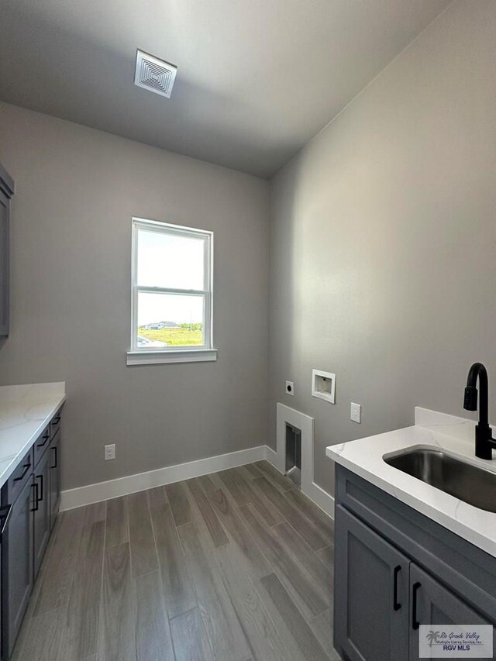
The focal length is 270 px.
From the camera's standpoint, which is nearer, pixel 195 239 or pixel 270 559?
pixel 270 559

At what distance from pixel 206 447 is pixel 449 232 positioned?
2.55 m

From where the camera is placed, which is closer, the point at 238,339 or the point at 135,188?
the point at 135,188

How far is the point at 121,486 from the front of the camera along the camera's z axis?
7.57 ft

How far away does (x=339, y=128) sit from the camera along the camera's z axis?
6.64 feet

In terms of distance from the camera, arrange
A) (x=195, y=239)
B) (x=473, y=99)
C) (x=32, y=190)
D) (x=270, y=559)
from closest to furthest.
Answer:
(x=473, y=99) < (x=270, y=559) < (x=32, y=190) < (x=195, y=239)

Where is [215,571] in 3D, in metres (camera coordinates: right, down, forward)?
(-0.19, 1.43, 1.60)

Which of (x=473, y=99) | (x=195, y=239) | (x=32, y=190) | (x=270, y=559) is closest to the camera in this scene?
(x=473, y=99)

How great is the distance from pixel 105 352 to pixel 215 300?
3.57ft

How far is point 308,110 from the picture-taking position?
6.58 ft

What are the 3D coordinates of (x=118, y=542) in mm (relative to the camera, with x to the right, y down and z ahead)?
(-872, 1422, 1814)

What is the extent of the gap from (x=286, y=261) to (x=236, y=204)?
0.81 meters

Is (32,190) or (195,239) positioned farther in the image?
(195,239)

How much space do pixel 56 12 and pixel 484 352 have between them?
106 inches

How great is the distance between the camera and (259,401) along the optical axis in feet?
9.70

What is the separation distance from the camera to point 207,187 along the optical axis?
8.73ft

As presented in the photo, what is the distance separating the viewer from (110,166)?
226 centimetres

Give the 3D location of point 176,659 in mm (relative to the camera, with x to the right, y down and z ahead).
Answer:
(-311, 1425, 1171)

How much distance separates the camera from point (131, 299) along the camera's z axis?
92.5 inches

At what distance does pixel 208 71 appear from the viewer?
1.70 m

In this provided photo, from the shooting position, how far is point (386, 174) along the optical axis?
166 centimetres

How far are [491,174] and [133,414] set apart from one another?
278cm

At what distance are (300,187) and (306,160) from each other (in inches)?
8.5
